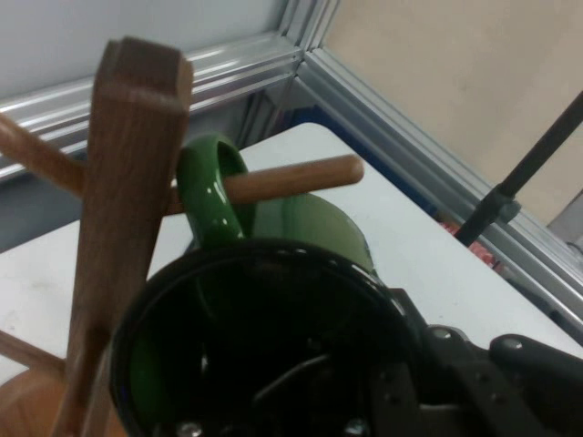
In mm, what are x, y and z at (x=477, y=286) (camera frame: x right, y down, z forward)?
(208, 77, 621)

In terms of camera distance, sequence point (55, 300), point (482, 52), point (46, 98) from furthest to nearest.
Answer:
1. point (482, 52)
2. point (46, 98)
3. point (55, 300)

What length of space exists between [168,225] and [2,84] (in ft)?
0.863

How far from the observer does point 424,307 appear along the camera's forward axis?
1.873ft

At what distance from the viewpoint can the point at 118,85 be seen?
0.134 metres

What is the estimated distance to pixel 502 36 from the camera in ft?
2.682

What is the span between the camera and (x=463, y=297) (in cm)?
60.1

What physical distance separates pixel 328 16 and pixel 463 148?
12.25 inches

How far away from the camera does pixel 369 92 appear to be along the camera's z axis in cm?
92.2

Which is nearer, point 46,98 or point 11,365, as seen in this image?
point 11,365

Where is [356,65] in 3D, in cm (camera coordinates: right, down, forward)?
(11.1, -26.4, 95.2)

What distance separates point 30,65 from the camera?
0.620 m

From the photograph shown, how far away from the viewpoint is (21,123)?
2.017ft

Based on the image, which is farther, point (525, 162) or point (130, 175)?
point (525, 162)

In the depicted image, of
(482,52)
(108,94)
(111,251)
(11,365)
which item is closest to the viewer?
(108,94)

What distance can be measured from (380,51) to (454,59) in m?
0.125

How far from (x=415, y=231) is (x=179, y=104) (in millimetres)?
540

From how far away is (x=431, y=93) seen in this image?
0.900 metres

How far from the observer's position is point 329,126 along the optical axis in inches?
38.63

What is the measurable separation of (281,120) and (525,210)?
45.5 cm

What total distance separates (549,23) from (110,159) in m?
0.795

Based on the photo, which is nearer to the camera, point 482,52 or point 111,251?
point 111,251

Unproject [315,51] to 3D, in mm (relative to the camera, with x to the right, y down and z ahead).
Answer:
(40, -286, 948)
